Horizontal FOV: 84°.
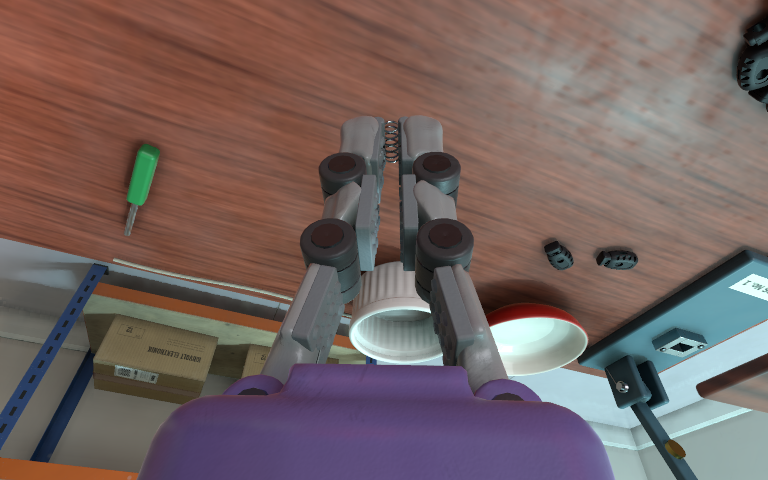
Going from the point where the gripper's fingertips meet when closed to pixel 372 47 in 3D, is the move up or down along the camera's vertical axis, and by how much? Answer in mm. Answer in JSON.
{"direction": "up", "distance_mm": 76}

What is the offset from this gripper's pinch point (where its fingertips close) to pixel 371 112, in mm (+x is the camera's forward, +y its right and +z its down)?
(118, -9, -51)

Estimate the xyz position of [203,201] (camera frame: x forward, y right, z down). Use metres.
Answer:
(0.301, -0.127, -0.027)

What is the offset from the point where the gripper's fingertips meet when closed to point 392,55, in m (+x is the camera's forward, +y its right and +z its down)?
(0.093, 0.002, -0.073)

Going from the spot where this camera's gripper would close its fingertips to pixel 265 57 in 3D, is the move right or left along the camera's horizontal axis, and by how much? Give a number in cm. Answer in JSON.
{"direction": "left", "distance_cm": 6.4}

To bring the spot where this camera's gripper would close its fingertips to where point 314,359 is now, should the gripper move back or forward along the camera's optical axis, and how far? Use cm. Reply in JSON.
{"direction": "back", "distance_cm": 4.4}

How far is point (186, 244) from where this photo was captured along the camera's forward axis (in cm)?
33.5

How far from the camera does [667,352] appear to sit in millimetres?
403

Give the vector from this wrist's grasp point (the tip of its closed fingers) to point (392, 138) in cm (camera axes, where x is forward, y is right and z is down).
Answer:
(0.4, 0.1, -0.9)

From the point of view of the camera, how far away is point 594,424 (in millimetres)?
2101

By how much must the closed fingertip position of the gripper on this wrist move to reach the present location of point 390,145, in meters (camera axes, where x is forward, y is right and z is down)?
(0.006, 0.000, -0.007)

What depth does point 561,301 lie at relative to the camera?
38.3cm

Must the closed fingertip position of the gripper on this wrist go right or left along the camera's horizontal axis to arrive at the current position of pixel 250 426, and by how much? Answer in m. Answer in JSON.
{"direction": "left", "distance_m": 0.020}

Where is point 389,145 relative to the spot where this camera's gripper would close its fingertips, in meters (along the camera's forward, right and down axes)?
(0.006, 0.000, -0.007)

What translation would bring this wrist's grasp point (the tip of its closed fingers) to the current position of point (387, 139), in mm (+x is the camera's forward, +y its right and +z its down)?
(5, -1, -9)

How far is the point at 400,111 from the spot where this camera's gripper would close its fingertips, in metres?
0.128

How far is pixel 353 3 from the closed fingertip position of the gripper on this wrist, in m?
0.119
